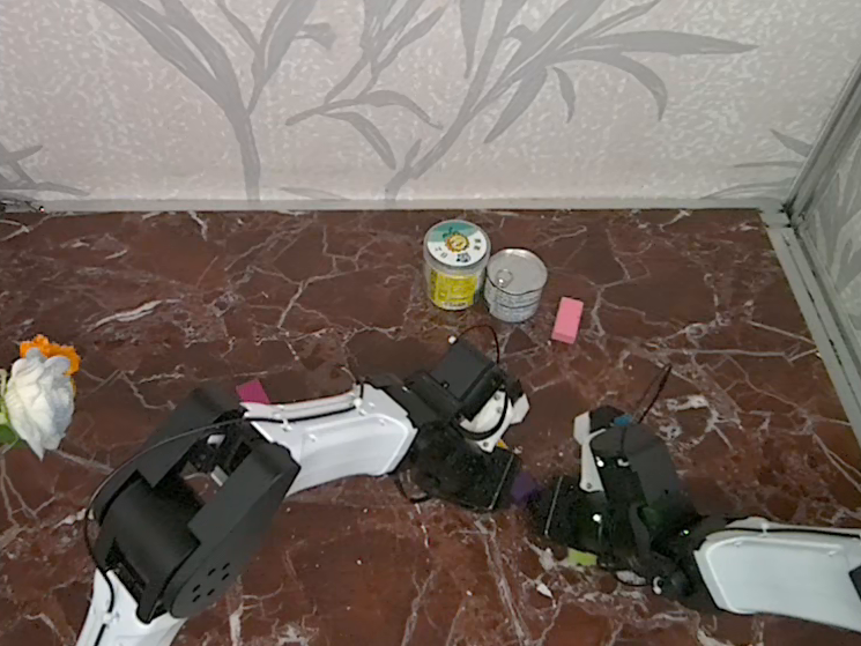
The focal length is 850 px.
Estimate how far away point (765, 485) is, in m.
0.960
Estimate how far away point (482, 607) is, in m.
0.872
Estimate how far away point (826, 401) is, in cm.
103.4
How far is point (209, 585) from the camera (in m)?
0.548
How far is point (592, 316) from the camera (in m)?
1.109
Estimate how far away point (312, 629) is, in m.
0.857
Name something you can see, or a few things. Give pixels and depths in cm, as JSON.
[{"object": "silver tin can", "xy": [516, 275], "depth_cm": 107.9}, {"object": "yellow green labelled tin can", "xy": [454, 249], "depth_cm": 106.9}]
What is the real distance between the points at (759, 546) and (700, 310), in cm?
55.9
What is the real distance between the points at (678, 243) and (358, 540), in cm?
62.5
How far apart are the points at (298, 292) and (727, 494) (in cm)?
57.2
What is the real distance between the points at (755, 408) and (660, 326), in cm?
15.1
